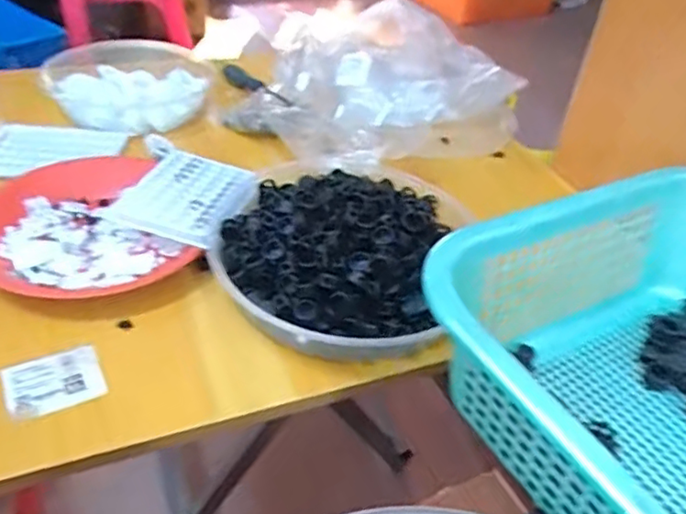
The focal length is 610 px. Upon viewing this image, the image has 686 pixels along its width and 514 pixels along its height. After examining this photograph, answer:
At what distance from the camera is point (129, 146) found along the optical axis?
0.647 m

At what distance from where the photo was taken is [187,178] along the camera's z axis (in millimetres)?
562

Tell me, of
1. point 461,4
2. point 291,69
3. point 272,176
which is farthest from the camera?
point 461,4

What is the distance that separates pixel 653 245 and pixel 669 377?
10.4 cm

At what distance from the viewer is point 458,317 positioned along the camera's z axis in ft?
1.023

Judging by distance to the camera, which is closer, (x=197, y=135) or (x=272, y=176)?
(x=272, y=176)

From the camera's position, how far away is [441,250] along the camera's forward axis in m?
0.343

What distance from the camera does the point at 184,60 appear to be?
896 millimetres

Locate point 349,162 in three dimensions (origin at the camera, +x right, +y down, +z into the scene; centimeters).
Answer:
(0.7, -9.3, 59.7)

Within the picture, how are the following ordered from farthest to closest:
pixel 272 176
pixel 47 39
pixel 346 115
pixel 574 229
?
pixel 47 39, pixel 346 115, pixel 272 176, pixel 574 229

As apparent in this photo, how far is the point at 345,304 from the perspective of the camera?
444 millimetres

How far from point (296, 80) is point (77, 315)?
434 mm

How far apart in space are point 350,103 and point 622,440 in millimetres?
402

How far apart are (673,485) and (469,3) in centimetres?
249.3

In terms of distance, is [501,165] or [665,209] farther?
[501,165]

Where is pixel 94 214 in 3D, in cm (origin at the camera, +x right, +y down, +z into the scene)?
(-22.2, -3.8, 54.5)

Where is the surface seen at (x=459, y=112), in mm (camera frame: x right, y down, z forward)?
(142, -175, 740)

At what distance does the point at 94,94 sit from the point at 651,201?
2.009 feet

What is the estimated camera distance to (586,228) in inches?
16.03

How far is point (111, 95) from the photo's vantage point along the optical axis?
0.718 meters

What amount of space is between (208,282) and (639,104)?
0.429m

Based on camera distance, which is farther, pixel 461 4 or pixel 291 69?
pixel 461 4

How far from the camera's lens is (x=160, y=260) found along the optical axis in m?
0.508
